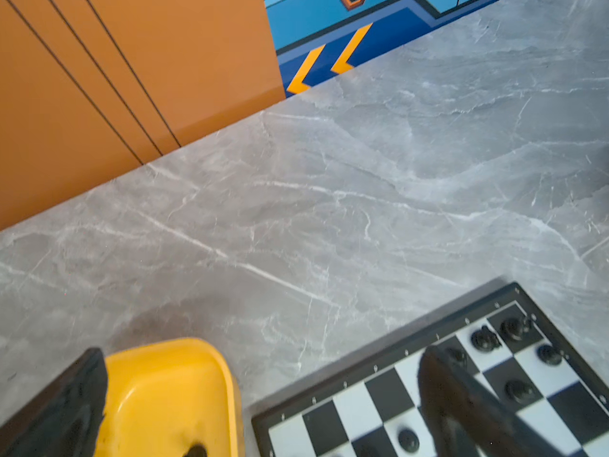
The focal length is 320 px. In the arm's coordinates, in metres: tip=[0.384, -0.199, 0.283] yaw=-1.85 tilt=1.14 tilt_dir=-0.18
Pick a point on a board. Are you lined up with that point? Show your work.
Board: pixel (347, 420)
Going straight down, the gripper lands at: (322, 422)
Offset right in the image ≈ 0.022 m
Offset up in the image ≈ 0.000 m
Image right, in the arm's axes = (cos(yaw), sin(yaw)) = (cos(-1.85), sin(-1.85)) = (-0.276, -0.961)
Image up, in the arm's axes = (-sin(yaw), cos(yaw)) = (0.961, -0.276)
Move = offset right × image right + offset up × image up = 0.022 × (-0.276, -0.961) + 0.000 × (0.961, -0.276) = (-0.006, -0.021) m
Target = tip + move = (0.384, -0.199) + (-0.006, -0.021) = (0.378, -0.220) m
Length of the move = √((-0.006)² + (-0.021)²) = 0.022 m
Lined up (within 0.02 m)? 0.022 ≥ 0.02, so no
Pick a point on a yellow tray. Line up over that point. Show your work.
Yellow tray: pixel (174, 394)
Going straight down, the gripper lands at: (322, 422)
Offset right in the image ≈ -0.153 m
Offset up in the image ≈ 0.027 m
Image right, in the arm's axes = (cos(yaw), sin(yaw)) = (cos(-1.85), sin(-1.85)) = (-0.276, -0.961)
Image up, in the arm's axes = (-sin(yaw), cos(yaw)) = (0.961, -0.276)
Move = offset right × image right + offset up × image up = -0.153 × (-0.276, -0.961) + 0.027 × (0.961, -0.276) = (0.068, 0.140) m
Target = tip + move = (0.384, -0.199) + (0.068, 0.140) = (0.452, -0.059) m
Length of the move = √(0.068² + 0.140²) = 0.156 m
Lined up to begin with (within 0.02 m)? 0.156 ≥ 0.02, so no
